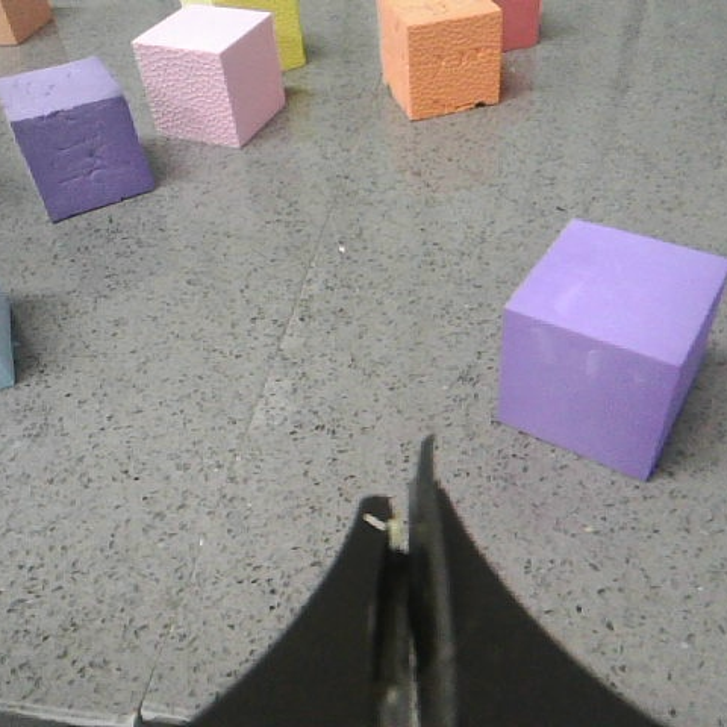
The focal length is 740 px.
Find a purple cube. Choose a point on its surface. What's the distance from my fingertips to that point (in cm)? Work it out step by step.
Where the fingertips would meet: at (411, 550), depth: about 11.7 cm
Purple cube: at (611, 317), depth: about 24.4 cm
Forward = object depth - fingertip depth = 24.4 - 11.7 = 12.7 cm
Right of the fingertips: about 6.9 cm
Down from the fingertips: about -4.1 cm
Distance = sqrt(forward^2 + right^2 + down^2) = sqrt(12.7^2 + 6.9^2 + (-4.1)^2) = 15.0 cm
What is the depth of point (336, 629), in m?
0.077
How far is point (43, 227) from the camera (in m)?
0.408
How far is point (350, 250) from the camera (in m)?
0.379
